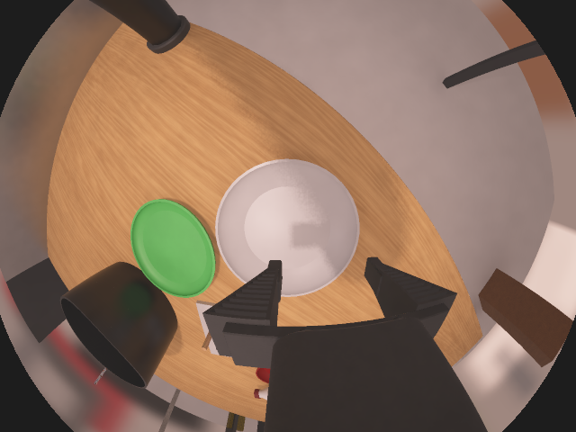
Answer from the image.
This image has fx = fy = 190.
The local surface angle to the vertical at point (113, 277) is 2 deg.
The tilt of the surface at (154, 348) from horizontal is 89 deg.
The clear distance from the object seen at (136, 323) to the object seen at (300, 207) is 7.4 inches.
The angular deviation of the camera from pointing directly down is 13 deg.
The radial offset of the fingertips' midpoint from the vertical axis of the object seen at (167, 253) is 9.0 inches.
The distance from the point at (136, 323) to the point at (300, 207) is 13.1 inches.
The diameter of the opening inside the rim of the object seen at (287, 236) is 7.5 inches.
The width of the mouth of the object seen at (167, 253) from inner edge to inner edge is 6.7 inches.
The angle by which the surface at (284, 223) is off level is 0 deg.
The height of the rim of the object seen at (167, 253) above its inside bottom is 0.6 inches.
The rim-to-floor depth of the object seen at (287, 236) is 1.0 inches.
